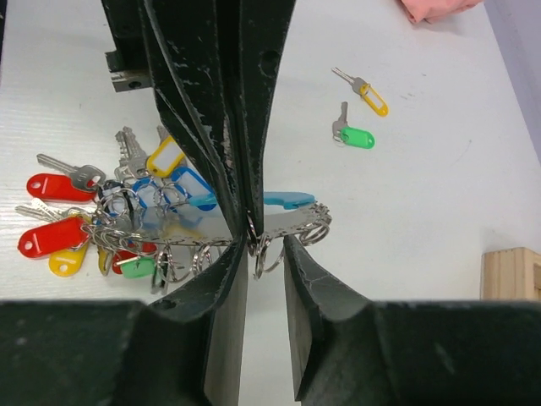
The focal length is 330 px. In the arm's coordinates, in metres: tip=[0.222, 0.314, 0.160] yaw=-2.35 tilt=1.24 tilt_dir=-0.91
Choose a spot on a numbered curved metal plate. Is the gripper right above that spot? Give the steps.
Numbered curved metal plate: pixel (292, 222)
Going straight down, the gripper lands at: (202, 276)
Error right in the picture ≈ 0.021 m
Error up in the picture ≈ 0.016 m
Picture right, in the arm's axes = (cos(yaw), sin(yaw)) = (cos(-2.35), sin(-2.35)) = (-0.703, -0.711)
Picture up, in the arm's axes = (-sin(yaw), cos(yaw)) = (0.711, -0.703)
Move = error right · picture right + error up · picture up = 0.021 · (-0.703, -0.711) + 0.016 · (0.711, -0.703) = (-0.003, -0.026) m
Goal = tip + move = (0.222, 0.314) + (-0.003, -0.026) = (0.219, 0.288) m
Distance to move = √((-0.003)² + (-0.026)²) = 0.026 m
Lined up (within 0.02 m)? 0.026 ≥ 0.02, so no
